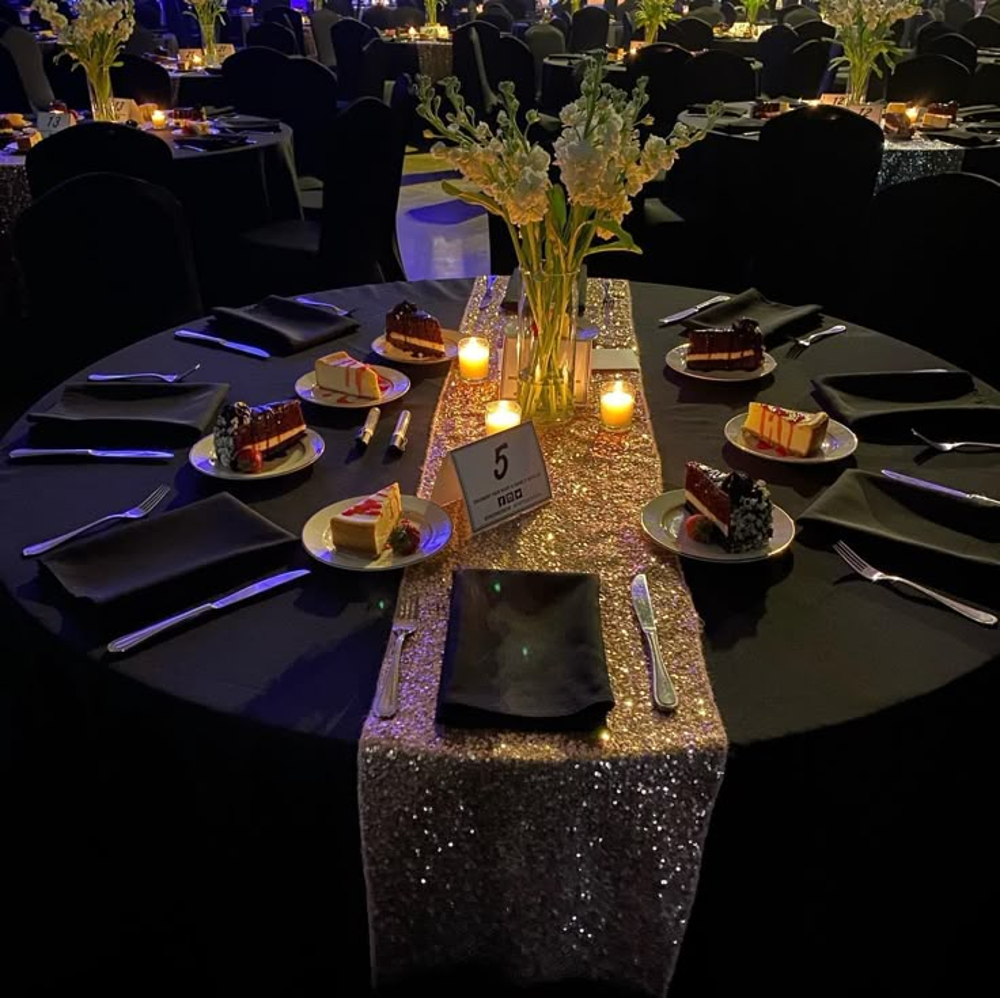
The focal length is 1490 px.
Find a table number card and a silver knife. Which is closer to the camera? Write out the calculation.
Table number card: at (495, 477), depth ≈ 161.5 cm
Silver knife: at (204, 610), depth ≈ 146.7 cm
Compare the depths: 146.7 < 161.5
Answer: silver knife
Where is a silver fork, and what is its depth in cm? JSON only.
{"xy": [906, 581], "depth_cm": 152.1}
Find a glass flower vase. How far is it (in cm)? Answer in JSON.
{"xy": [546, 345], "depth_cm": 186.5}
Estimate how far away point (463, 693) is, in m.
1.357
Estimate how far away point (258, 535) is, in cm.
157.2
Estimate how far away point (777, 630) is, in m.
1.455
